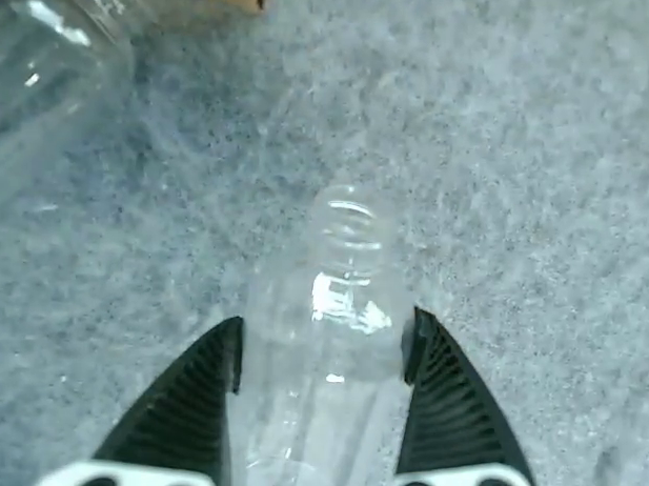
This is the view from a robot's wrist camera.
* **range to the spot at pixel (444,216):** 0.182m.
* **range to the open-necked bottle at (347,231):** 0.162m.
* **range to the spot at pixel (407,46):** 0.173m.
